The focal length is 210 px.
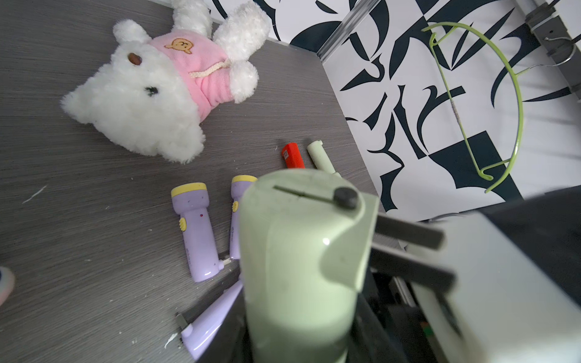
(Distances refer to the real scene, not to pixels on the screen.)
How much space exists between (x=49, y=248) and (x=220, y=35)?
1.134ft

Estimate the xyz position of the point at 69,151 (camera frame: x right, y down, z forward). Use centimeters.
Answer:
(-27.1, -3.4, 26.0)

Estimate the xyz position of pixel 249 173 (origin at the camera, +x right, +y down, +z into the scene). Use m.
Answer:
(-0.079, -0.014, 0.404)

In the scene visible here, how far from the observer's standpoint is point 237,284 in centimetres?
29.7

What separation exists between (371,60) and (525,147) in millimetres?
457

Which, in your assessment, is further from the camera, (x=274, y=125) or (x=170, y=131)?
(x=274, y=125)

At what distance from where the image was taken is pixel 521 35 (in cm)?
42.4

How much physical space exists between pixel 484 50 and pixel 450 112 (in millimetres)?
142

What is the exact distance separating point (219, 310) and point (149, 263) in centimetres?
10.6

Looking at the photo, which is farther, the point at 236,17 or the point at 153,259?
the point at 236,17

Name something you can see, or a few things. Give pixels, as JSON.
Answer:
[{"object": "black knob", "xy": [345, 198]}, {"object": "flashlight", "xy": [298, 253]}, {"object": "green hanger", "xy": [518, 109]}]

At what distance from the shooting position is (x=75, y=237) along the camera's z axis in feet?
0.791

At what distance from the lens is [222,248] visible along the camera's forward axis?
13.01 inches

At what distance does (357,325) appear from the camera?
0.072 meters

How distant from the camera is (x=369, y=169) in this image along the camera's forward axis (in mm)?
744

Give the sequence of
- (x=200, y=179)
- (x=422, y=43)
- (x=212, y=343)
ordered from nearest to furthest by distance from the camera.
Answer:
(x=212, y=343) < (x=200, y=179) < (x=422, y=43)

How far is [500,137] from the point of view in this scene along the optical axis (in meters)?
0.478

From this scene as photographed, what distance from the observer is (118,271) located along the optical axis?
253 millimetres
